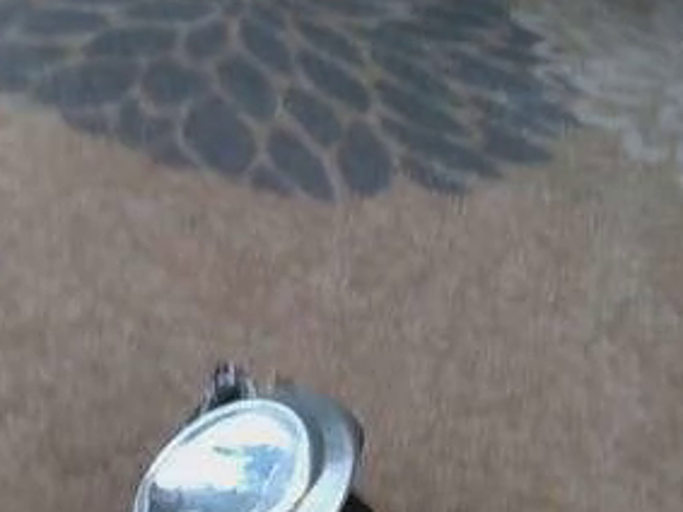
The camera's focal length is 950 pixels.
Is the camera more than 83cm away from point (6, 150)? no
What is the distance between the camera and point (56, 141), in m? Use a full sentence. In camera coordinates, point (56, 141) has a depth of 0.384m.
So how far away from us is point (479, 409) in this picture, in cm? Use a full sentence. The camera sees point (479, 409) at a depth of 34.4cm.
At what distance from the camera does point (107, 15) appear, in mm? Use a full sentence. Point (107, 15) is at a depth of 474mm.
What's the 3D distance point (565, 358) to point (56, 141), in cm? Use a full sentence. The direct distance between point (565, 358) and point (56, 141) works out to 22.2cm.
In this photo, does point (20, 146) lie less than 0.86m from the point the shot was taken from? yes
